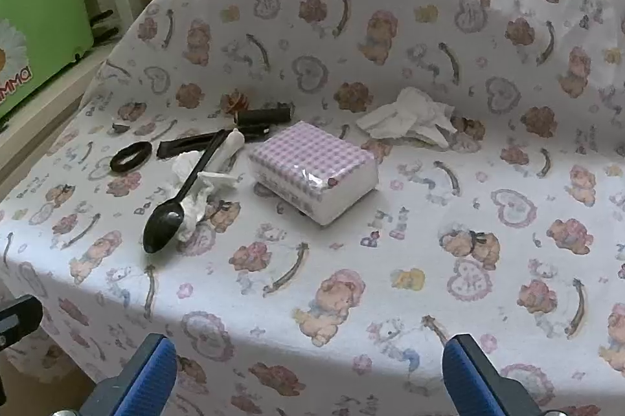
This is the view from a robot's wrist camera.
1. Which side of the crumpled white tissue do I nudge, right or left, so it ends up farther from the middle of the image?
right
2. From the camera's view, which of the two is not the leftmost: the crumpled white tissue or the lilac checked tissue pack?
the lilac checked tissue pack
